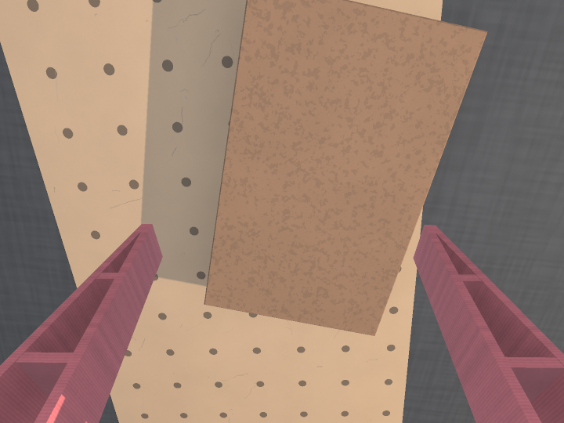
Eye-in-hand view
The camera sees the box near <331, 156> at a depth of 0.196 metres.
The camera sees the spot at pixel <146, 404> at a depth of 0.312 metres.
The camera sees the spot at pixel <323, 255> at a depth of 0.218 metres.
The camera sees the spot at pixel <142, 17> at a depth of 0.201 metres.
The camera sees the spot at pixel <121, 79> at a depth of 0.213 metres.
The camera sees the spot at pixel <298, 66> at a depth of 0.179 metres.
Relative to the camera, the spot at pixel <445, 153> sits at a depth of 0.223 metres.
